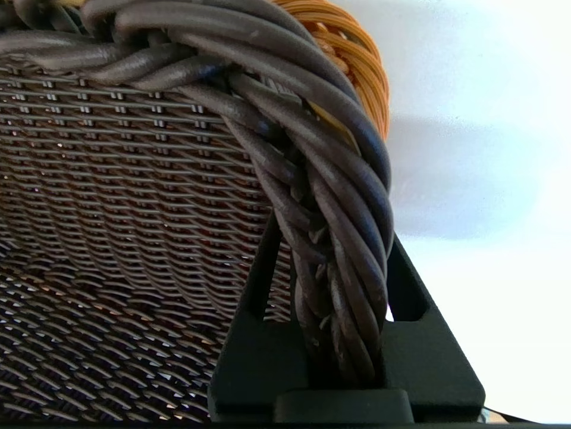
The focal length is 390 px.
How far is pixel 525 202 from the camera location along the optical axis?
0.332m

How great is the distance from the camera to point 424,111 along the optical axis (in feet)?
0.960

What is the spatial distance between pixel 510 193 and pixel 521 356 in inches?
8.43

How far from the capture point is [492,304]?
1.295 feet

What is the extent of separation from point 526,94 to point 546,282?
19.5 cm

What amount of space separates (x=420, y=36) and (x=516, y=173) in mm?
139

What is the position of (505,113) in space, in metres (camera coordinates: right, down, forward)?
(0.162, -0.074, 0.289)

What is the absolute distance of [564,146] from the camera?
301 mm

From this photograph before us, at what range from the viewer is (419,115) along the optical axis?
295 millimetres

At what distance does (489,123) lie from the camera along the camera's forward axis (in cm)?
29.5

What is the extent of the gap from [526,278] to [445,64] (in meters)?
0.228

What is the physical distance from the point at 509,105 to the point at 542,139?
0.041 meters

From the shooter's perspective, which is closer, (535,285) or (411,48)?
(411,48)

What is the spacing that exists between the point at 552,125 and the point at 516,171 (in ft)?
0.137

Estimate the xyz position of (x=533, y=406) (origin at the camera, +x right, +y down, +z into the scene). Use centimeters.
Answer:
(30.3, 23.2, 46.3)

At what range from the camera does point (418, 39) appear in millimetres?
266

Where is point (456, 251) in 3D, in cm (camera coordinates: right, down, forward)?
(15.8, 3.5, 36.3)

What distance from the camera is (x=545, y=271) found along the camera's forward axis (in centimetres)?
36.8

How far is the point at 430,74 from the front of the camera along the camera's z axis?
0.278 meters

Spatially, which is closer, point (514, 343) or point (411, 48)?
point (411, 48)

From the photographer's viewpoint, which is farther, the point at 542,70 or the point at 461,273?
the point at 461,273
